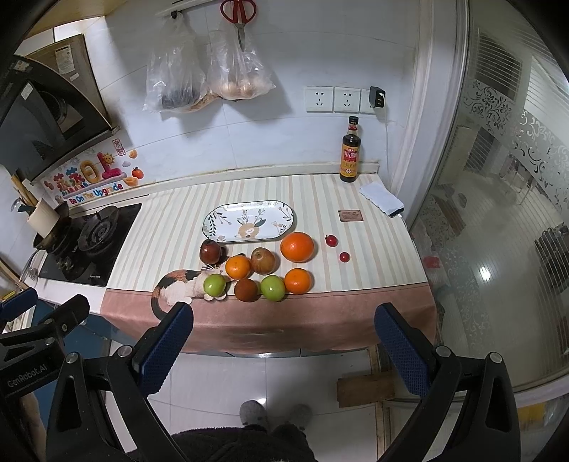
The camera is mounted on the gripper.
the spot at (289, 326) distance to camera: 47.8 cm
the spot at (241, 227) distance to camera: 66.3 cm
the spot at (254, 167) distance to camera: 80.0 cm
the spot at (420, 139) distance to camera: 53.3 cm
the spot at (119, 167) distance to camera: 72.5 cm
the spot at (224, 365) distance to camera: 109.1 cm
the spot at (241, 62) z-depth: 42.0 cm
